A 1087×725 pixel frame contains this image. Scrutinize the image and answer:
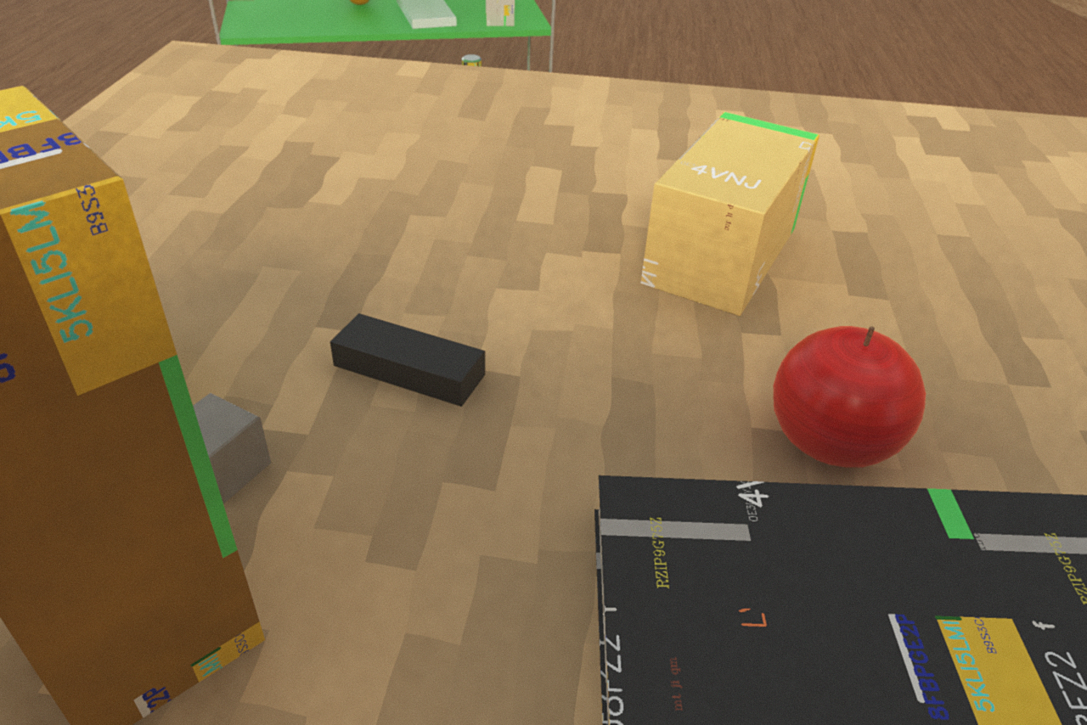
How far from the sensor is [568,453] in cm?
42.9

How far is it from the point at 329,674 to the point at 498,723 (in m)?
0.07

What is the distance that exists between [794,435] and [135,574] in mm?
294

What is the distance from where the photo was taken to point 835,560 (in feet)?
1.16

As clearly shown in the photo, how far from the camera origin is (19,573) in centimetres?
24.5

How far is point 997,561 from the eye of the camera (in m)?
0.36

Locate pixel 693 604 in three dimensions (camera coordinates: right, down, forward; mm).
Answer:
(60, 96, 333)

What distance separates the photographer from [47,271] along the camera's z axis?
0.21m

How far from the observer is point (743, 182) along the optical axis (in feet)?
1.66

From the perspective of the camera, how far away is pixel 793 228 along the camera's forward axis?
0.61 meters

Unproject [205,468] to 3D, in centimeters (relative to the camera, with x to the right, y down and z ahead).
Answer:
(-11.0, 3.4, 27.3)

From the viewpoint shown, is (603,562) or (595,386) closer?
(603,562)

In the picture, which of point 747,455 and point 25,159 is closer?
point 25,159

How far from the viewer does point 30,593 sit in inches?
9.90

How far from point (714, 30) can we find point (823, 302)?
3.56 metres

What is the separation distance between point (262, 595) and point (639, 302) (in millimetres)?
288

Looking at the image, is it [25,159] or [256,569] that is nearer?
[25,159]
